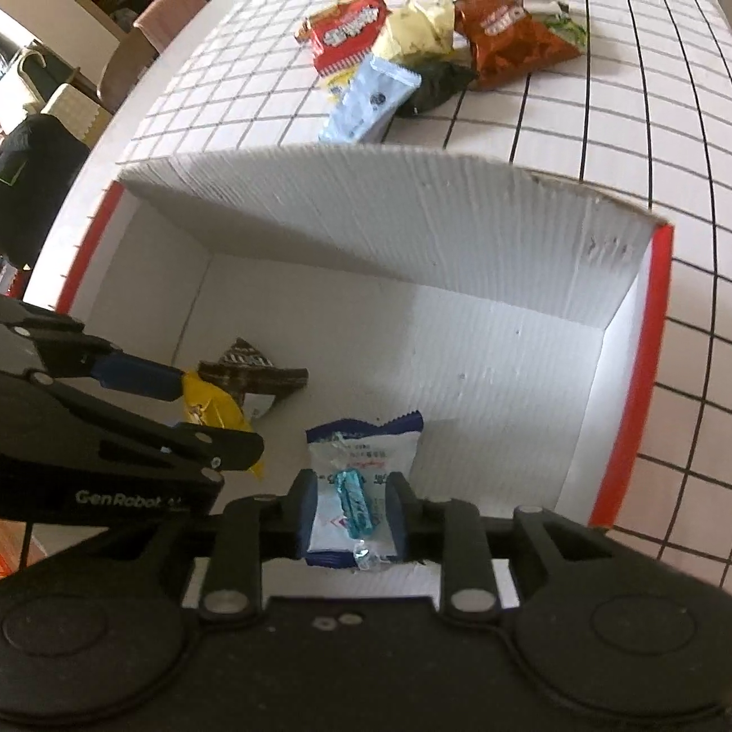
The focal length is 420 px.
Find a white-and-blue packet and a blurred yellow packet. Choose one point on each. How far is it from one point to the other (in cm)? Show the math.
White-and-blue packet: pixel (366, 444), depth ~ 21.0 cm
Blurred yellow packet: pixel (208, 403), depth ~ 19.1 cm
Offset in the image plane ~ 7.8 cm
Depth offset = 21.0 - 19.1 = 1.9 cm
Total distance = sqrt(offset in the image plane**2 + depth offset**2) = sqrt(7.8**2 + 1.9**2) = 8.0 cm
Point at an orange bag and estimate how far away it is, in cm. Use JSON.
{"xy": [518, 40], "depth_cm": 21.3}
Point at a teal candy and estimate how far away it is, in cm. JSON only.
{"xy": [354, 507], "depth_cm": 20.0}
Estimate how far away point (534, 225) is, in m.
0.14
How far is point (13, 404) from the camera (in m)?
0.09
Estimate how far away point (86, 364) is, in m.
0.16
